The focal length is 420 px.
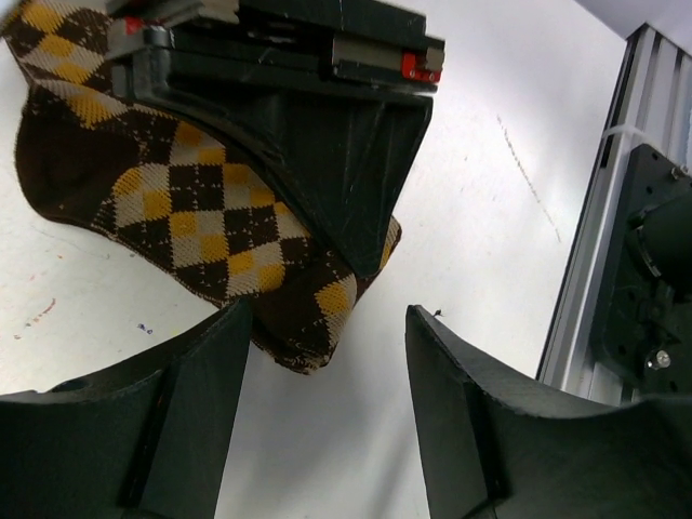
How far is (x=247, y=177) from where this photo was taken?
8.07 inches

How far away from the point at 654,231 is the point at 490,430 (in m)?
0.274

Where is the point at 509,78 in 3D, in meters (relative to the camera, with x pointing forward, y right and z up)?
(0.324, 0.128, 0.142)

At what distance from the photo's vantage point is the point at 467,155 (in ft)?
0.911

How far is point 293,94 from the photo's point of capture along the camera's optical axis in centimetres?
12.7

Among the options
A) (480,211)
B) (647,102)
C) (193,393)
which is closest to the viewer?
(193,393)

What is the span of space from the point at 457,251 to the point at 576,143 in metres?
0.162

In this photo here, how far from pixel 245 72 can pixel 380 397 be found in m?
0.150

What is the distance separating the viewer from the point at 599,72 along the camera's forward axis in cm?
37.3

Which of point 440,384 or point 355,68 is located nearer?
point 440,384

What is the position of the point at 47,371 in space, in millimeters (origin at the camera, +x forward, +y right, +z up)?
(159, -113, -41)

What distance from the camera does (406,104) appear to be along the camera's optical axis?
0.151m

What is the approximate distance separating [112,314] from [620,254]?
294 mm

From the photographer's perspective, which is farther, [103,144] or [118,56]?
[103,144]

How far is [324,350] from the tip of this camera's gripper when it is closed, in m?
0.029

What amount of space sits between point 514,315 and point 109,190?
0.218 metres

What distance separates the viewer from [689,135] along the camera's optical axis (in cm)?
38.2

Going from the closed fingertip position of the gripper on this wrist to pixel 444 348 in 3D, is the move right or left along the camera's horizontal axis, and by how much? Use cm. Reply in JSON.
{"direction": "right", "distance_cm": 3.0}

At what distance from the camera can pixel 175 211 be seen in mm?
188

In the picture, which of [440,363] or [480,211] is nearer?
[440,363]

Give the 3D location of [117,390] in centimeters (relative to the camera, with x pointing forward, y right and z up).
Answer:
(7.0, -3.8, -2.2)

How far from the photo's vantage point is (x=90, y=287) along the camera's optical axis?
6.86 inches

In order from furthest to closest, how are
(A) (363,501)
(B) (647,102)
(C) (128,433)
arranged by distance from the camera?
(B) (647,102) → (A) (363,501) → (C) (128,433)

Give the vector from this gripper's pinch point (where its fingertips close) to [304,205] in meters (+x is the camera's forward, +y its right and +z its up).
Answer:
(0.007, -0.009, 0.038)

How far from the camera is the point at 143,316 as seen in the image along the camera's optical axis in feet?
0.580

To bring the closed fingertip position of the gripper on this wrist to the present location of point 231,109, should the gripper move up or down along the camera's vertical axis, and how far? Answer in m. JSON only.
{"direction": "up", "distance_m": 0.060}

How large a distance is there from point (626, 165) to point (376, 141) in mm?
273
